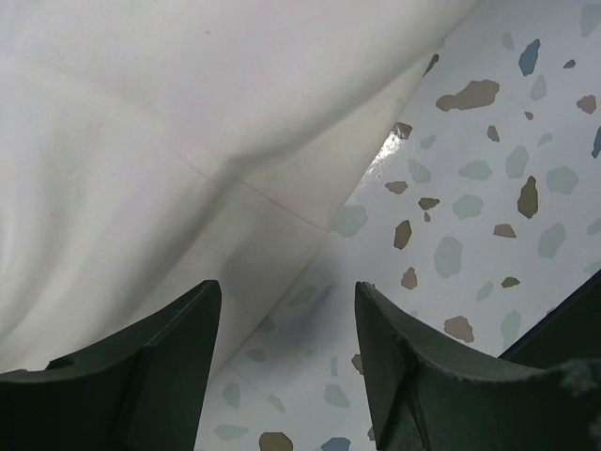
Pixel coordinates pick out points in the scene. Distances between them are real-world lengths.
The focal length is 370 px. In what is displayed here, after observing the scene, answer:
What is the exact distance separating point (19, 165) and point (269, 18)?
0.11 m

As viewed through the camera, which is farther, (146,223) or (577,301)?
(577,301)

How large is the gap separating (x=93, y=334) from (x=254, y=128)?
0.11 m

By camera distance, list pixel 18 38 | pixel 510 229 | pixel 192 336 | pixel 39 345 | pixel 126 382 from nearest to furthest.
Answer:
pixel 126 382, pixel 192 336, pixel 18 38, pixel 39 345, pixel 510 229

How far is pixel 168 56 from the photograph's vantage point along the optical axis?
0.14 meters

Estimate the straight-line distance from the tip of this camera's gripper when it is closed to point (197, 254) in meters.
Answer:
0.04

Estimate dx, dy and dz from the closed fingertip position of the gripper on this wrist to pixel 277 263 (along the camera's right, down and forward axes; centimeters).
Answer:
(-0.5, -0.9, 1.6)

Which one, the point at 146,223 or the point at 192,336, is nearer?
the point at 192,336

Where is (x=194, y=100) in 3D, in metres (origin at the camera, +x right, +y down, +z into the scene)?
(-0.044, -0.051, 0.144)

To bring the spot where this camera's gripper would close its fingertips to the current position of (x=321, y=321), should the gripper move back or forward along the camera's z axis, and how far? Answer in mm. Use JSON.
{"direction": "forward", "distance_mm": 26}

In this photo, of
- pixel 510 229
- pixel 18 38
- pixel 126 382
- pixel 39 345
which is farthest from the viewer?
pixel 510 229

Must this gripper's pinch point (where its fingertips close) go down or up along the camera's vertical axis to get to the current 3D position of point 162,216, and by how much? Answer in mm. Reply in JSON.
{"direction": "up", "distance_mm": 29}

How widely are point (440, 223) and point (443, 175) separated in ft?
0.07

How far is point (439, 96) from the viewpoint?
0.16 metres

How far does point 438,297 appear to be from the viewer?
0.18 metres

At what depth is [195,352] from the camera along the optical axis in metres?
0.11

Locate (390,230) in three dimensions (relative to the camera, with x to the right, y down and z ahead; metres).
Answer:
(0.039, 0.001, 0.171)

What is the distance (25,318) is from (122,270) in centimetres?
4.4

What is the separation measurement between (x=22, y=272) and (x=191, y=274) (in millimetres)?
66

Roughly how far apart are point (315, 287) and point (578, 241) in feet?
0.47

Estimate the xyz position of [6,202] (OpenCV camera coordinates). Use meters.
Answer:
(-0.116, -0.010, 0.140)

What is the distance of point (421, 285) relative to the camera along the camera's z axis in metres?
0.18

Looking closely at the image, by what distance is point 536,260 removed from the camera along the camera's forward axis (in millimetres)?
189

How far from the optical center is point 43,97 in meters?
0.14

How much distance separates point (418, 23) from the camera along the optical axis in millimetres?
149

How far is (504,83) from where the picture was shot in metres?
0.17

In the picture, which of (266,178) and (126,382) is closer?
(126,382)
